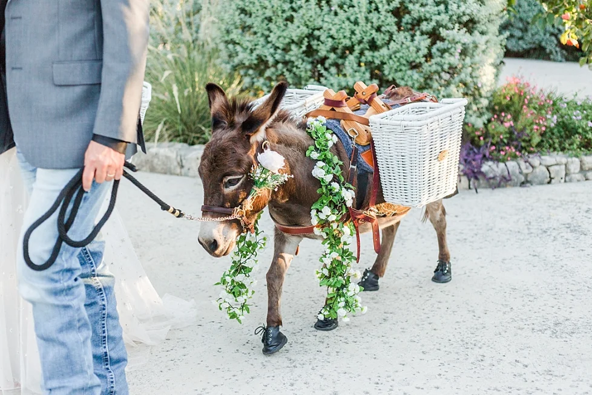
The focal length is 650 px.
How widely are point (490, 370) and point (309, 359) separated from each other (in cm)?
90

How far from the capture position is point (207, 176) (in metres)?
2.87

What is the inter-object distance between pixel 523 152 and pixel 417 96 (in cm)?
305

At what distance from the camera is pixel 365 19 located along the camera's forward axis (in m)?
6.31

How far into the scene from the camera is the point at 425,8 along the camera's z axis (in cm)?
613

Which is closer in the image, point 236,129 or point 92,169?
point 92,169

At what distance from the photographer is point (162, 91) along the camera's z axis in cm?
767

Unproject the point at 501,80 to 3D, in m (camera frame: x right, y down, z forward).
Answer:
(3.15, -1.80, 9.98)

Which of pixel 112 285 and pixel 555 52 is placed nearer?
pixel 112 285

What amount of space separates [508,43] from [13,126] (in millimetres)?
12604

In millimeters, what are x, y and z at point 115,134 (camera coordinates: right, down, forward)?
(-622, -217, 2246)

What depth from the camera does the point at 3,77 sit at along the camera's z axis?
2516 mm

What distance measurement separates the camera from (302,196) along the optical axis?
10.6ft

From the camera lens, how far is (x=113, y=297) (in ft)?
8.87

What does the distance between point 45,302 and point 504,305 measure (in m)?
2.66

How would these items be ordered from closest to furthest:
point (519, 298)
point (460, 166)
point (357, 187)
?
point (357, 187)
point (519, 298)
point (460, 166)

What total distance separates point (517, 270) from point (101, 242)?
2.91m

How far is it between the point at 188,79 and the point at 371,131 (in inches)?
180

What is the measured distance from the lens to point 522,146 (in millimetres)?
6617

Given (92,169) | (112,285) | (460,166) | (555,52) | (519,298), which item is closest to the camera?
(92,169)

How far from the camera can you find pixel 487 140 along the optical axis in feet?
21.4

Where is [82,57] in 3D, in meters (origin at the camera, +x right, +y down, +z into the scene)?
(-0.75, -0.49, 2.29)

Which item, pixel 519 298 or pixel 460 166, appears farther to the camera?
pixel 460 166
